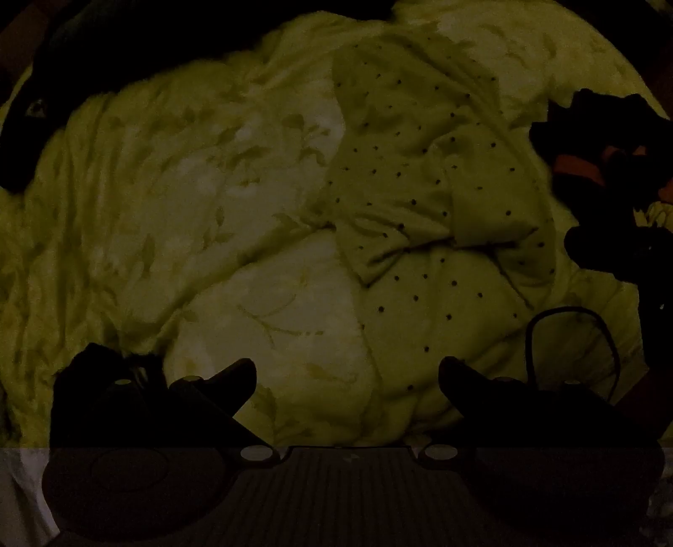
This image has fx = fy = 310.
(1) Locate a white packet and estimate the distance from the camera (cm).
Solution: I can't answer that: there isn't a white packet in the photo.
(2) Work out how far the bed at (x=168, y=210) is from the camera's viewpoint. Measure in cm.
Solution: About 30.6 cm.
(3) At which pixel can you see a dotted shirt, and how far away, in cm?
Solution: (x=420, y=189), 23.2 cm
